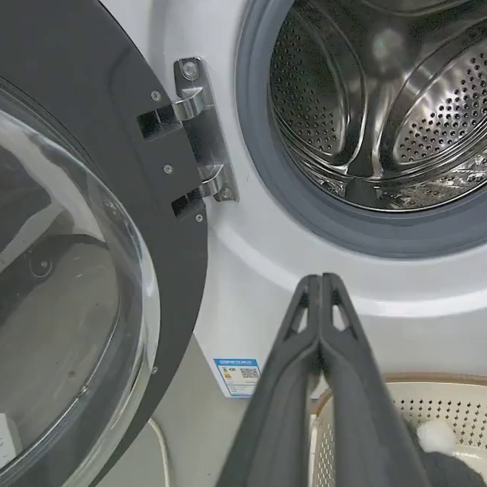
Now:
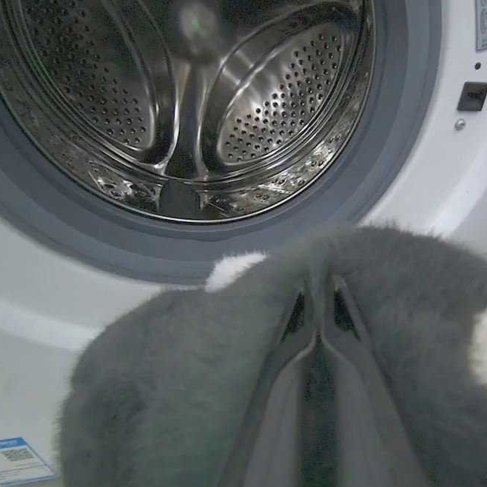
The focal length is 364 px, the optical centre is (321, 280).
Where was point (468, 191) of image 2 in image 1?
out of view
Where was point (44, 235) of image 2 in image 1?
[299, 217]
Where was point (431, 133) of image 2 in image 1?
out of view
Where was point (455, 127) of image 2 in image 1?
out of view
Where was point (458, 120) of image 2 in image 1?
out of view
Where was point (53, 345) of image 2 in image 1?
[291, 293]
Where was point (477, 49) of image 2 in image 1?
out of view
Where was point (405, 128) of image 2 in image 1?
out of view
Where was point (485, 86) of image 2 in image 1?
out of view
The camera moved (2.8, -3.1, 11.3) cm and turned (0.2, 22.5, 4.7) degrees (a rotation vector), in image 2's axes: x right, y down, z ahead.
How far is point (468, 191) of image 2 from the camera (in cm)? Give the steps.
In image 1: out of view, so can't triangulate
Estimated depth ≈ 37.1 cm
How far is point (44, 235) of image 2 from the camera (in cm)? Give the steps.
In image 1: (299, 217)
Lens distortion: too large to triangulate
Estimated depth ≈ 30.3 cm
